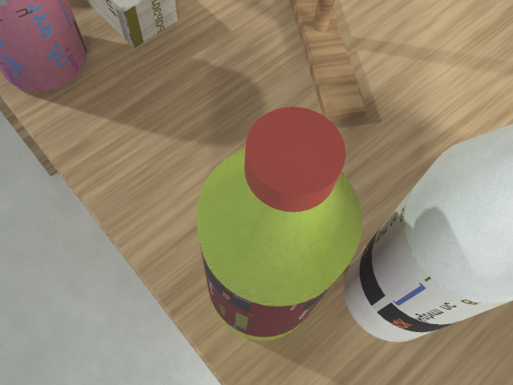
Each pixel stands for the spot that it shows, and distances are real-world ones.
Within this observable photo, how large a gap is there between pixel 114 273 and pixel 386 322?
1.072 m

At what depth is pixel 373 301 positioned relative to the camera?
25.2cm

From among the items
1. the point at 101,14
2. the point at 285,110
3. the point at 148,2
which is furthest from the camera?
the point at 101,14

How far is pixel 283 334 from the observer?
28.0 centimetres

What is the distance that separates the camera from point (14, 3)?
0.903 ft

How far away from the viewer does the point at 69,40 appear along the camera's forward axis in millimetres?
326

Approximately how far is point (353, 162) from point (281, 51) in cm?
10.8

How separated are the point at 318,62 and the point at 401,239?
7.78 inches

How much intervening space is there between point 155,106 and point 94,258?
3.224 feet

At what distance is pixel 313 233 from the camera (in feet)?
0.533

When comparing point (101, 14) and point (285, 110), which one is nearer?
point (285, 110)

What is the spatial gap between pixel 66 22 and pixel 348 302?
0.838ft

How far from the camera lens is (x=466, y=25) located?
0.398 metres

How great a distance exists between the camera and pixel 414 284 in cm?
20.3

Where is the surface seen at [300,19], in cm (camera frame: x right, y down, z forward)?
(3.4, -13.5, 37.7)

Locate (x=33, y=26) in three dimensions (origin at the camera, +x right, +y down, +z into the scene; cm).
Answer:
(-13.6, -10.1, 29.4)

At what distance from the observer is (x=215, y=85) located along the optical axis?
0.361 m

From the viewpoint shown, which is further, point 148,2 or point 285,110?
point 148,2

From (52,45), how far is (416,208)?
255 millimetres

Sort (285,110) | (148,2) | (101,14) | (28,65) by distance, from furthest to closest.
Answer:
(101,14)
(148,2)
(28,65)
(285,110)

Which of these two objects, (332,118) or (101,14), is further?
(101,14)

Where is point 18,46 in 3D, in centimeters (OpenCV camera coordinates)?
(-14.9, -9.2, 30.2)

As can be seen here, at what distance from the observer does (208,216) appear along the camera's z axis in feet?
0.591
